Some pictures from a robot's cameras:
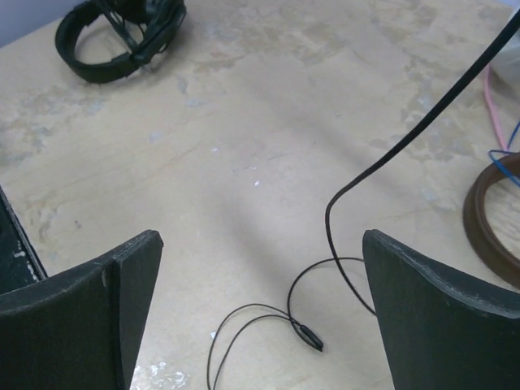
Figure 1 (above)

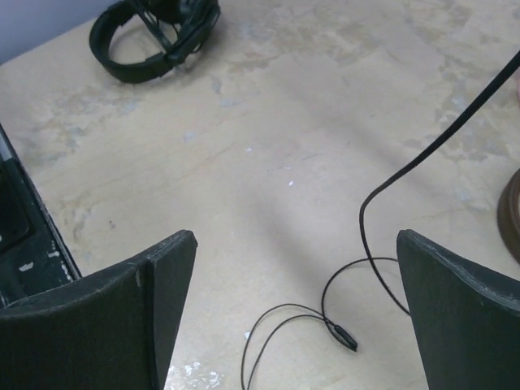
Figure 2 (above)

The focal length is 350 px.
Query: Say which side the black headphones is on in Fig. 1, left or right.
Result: left
